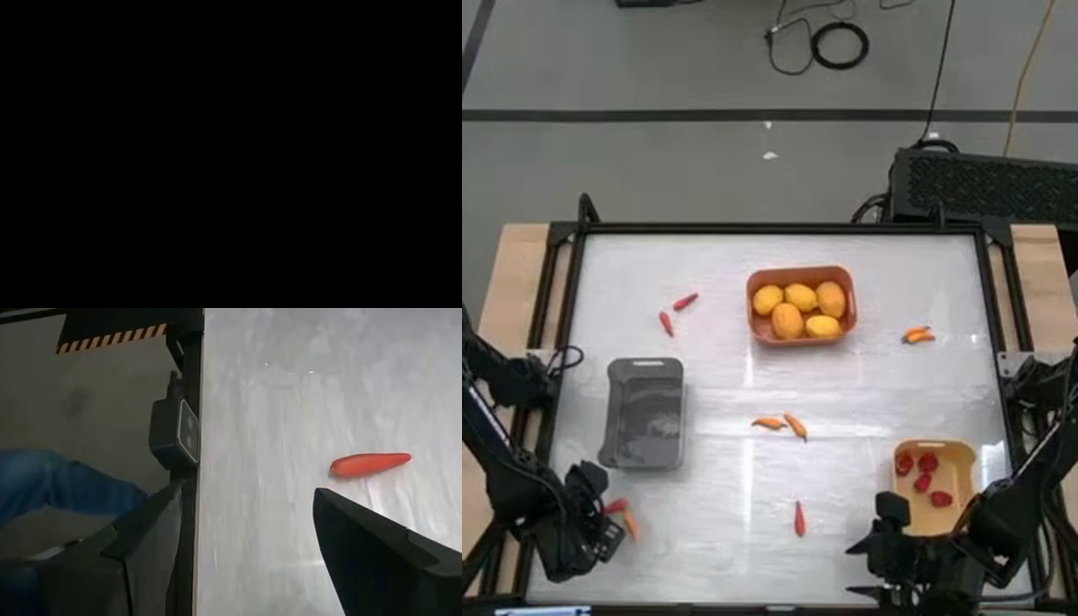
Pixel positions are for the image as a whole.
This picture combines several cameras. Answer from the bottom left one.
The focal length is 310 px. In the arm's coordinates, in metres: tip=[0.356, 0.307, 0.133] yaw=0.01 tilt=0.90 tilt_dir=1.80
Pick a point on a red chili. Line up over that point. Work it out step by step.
Red chili: at (371, 464)
Spot straight below the gripper: (285, 559)
Offset right in the picture ≈ 0.070 m
Offset up in the picture ≈ 0.063 m
Picture right, in the arm's axes = (cos(yaw), sin(yaw)) = (cos(0.01), sin(0.01)) = (1.000, 0.010)
Picture up, in the arm's axes = (-sin(yaw), cos(yaw)) = (-0.010, 1.000)
Move = offset right × picture right + offset up × picture up = 0.070 × (1.000, 0.010) + 0.063 × (-0.010, 1.000) = (0.069, 0.064) m
Goal = tip + move = (0.356, 0.307) + (0.069, 0.064) = (0.425, 0.371) m
Distance to move = √(0.069² + 0.064²) = 0.094 m
Lined up to begin with (within 0.02 m)? 0.094 ≥ 0.02, so no
